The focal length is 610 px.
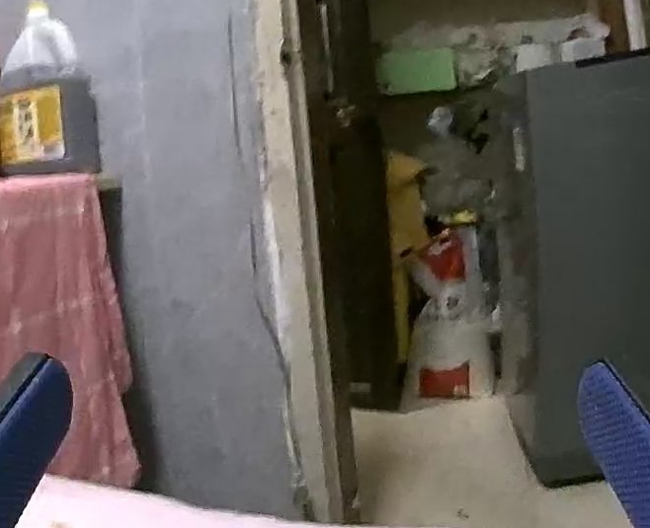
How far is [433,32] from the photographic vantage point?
1.863 meters

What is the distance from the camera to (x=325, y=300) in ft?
2.753

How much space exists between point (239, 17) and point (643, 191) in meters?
0.768

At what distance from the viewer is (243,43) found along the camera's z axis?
0.731 m

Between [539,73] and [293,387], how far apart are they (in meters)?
0.671

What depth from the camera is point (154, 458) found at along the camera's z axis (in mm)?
874

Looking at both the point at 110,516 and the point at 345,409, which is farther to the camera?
the point at 345,409

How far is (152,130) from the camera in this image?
774mm

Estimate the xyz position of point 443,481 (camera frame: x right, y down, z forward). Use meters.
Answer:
(0.260, 0.489, 1.279)

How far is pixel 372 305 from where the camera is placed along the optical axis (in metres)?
1.630

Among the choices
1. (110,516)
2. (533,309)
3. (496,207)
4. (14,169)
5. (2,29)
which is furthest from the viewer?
(496,207)

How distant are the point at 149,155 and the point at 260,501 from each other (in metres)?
0.525

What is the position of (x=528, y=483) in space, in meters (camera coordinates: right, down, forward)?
(0.434, 0.484, 1.207)

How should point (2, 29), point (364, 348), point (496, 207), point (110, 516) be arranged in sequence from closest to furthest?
point (110, 516)
point (2, 29)
point (496, 207)
point (364, 348)

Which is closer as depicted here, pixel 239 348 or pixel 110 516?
pixel 110 516

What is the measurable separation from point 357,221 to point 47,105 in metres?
0.992

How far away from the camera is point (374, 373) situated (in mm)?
1667

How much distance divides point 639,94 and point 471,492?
86.9 centimetres

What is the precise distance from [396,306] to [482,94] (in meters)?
0.638

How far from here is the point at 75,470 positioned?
0.648 meters

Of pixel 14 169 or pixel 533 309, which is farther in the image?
pixel 533 309

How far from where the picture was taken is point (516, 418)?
4.607 ft

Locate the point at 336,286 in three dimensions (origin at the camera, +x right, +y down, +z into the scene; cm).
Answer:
(1.7, 3.4, 90.5)
